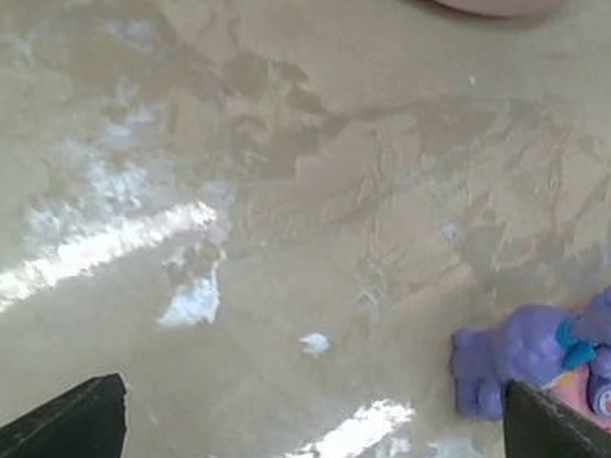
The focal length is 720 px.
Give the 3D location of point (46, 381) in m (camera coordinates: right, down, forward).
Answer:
(-0.084, 0.050, 0.235)

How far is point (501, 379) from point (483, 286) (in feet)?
0.18

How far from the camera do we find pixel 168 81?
0.27 meters

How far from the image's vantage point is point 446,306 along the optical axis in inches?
11.43

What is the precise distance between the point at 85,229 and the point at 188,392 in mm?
66

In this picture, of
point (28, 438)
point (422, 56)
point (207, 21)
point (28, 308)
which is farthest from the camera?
point (422, 56)

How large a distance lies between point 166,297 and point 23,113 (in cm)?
7.9

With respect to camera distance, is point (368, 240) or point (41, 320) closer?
point (41, 320)

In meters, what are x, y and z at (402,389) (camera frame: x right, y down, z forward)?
(0.038, 0.063, 0.276)

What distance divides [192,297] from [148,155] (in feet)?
0.17

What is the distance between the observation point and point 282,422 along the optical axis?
0.26 m

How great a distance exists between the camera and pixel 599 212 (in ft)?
1.08

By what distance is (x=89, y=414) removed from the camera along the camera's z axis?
131 millimetres

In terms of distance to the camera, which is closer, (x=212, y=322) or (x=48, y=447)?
(x=48, y=447)

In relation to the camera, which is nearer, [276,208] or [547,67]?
[276,208]

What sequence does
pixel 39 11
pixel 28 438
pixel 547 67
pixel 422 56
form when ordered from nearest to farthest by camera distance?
pixel 28 438
pixel 39 11
pixel 422 56
pixel 547 67

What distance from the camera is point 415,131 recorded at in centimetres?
30.4

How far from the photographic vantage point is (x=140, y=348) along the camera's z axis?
9.74 inches

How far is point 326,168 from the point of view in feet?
0.94

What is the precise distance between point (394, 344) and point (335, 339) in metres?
0.03

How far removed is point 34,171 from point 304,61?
11.2cm

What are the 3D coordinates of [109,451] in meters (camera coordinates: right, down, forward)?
(-0.039, 0.044, 0.141)

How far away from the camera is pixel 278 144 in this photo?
0.28 meters
